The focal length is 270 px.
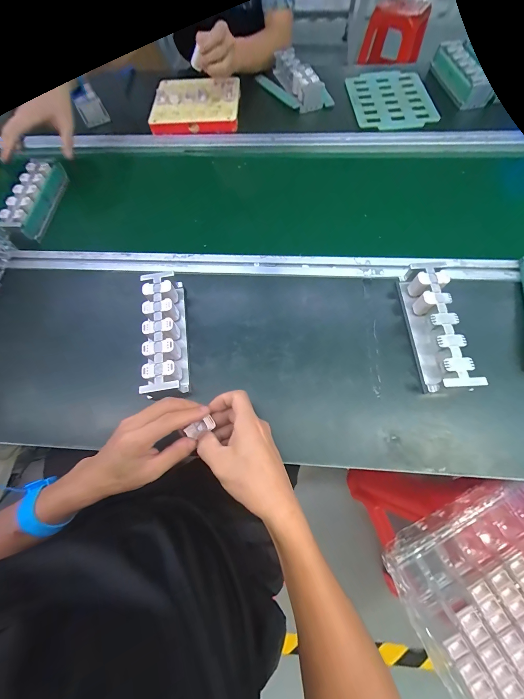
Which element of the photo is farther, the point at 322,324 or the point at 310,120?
the point at 310,120

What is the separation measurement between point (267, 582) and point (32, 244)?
71.3cm

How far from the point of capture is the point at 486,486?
0.534 metres

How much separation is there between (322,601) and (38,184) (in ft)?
2.662

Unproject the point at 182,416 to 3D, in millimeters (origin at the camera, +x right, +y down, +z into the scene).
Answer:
(-88, 74, 295)

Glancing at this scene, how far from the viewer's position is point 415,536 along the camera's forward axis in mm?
507

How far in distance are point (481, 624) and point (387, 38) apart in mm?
2703

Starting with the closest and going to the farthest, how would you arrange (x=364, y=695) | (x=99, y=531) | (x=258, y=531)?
(x=364, y=695) → (x=99, y=531) → (x=258, y=531)

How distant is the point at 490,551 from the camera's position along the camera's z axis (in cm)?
49.9

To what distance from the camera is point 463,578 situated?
483 mm

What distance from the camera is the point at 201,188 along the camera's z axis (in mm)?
766

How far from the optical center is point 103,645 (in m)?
0.181

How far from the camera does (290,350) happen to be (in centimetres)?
40.8

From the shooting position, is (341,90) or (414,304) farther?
(341,90)

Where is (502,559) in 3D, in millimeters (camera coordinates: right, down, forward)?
(438, 383, 486)

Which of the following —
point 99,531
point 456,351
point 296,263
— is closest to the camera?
point 99,531

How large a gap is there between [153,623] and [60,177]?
2.404 feet

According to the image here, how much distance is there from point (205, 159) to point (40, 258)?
429 millimetres

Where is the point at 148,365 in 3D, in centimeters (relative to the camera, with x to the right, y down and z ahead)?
(-15.4, 2.2, 35.9)

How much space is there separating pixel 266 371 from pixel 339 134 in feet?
1.877

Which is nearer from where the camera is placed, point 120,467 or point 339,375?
point 120,467

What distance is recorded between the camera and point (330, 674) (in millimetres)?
222

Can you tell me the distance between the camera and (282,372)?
15.69 inches
